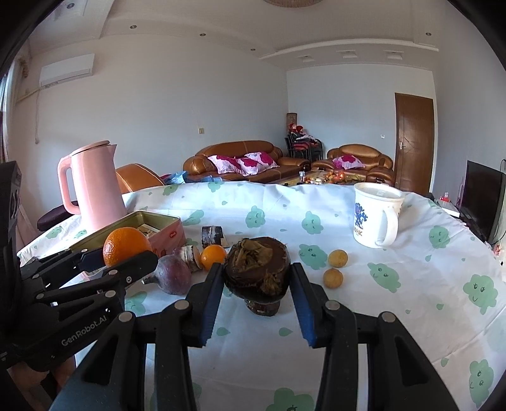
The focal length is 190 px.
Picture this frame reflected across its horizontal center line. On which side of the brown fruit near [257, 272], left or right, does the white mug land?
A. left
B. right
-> B
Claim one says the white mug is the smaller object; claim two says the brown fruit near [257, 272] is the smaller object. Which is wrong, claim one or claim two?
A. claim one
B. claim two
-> A
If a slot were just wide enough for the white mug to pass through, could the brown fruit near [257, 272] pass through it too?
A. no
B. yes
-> B
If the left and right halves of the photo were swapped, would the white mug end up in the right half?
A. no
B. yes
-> A
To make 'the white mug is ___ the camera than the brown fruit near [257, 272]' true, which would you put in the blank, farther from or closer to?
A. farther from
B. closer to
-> A
